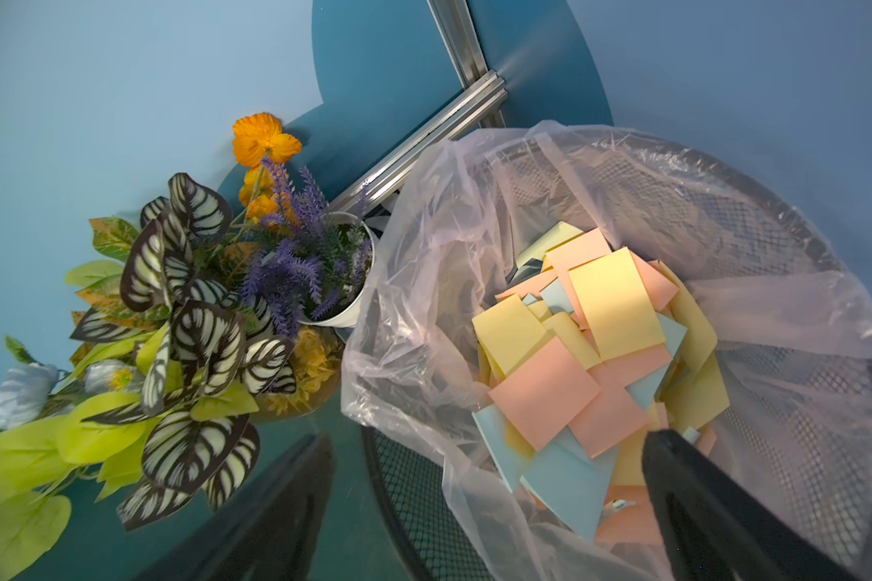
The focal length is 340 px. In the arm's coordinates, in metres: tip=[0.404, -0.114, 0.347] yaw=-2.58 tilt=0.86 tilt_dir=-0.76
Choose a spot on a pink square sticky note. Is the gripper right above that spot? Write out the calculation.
Pink square sticky note: at (583, 249)
Going straight down, the gripper lands at: (542, 433)
Offset right in the image ≈ 0.039 m
Offset up in the image ≈ 0.118 m
Image right, in the arm's axes = (cos(yaw), sin(yaw)) = (cos(-2.58), sin(-2.58)) = (-0.846, -0.533)
Image up, in the arm's axes = (-sin(yaw), cos(yaw)) = (0.533, -0.846)
Move = offset right × image right + offset up × image up = 0.039 × (-0.846, -0.533) + 0.118 × (0.533, -0.846) = (0.030, -0.121) m
Target = tip + move = (0.404, -0.114) + (0.030, -0.121) = (0.434, -0.235) m
Distance to move = √(0.030² + (-0.121)²) = 0.125 m
Lined up (within 0.02 m)? 0.125 ≥ 0.02, so no
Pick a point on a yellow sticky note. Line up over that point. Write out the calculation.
Yellow sticky note: at (617, 308)
Going straight down, the gripper lands at: (542, 433)
Offset right in the image ≈ 0.058 m
Offset up in the image ≈ 0.077 m
Image right, in the arm's axes = (cos(yaw), sin(yaw)) = (cos(-2.58), sin(-2.58)) = (-0.846, -0.533)
Image up, in the arm's axes = (-sin(yaw), cos(yaw)) = (0.533, -0.846)
Move = offset right × image right + offset up × image up = 0.058 × (-0.846, -0.533) + 0.077 × (0.533, -0.846) = (-0.008, -0.096) m
Target = tip + move = (0.404, -0.114) + (-0.008, -0.096) = (0.396, -0.210) m
Distance to move = √((-0.008)² + (-0.096)²) = 0.096 m
Lined up already (within 0.02 m)? 0.096 ≥ 0.02, so no
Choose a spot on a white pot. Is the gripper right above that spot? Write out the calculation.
White pot: at (336, 323)
Going straight down, the gripper lands at: (542, 433)
Offset right in the image ≈ -0.240 m
Offset up in the image ≈ 0.100 m
Image right, in the arm's axes = (cos(yaw), sin(yaw)) = (cos(-2.58), sin(-2.58)) = (-0.846, -0.533)
Image up, in the arm's axes = (-sin(yaw), cos(yaw)) = (0.533, -0.846)
Move = offset right × image right + offset up × image up = -0.240 × (-0.846, -0.533) + 0.100 × (0.533, -0.846) = (0.256, 0.043) m
Target = tip + move = (0.404, -0.114) + (0.256, 0.043) = (0.660, -0.071) m
Distance to move = √(0.256² + 0.043²) = 0.260 m
Lined up (within 0.02 m)? 0.260 ≥ 0.02, so no
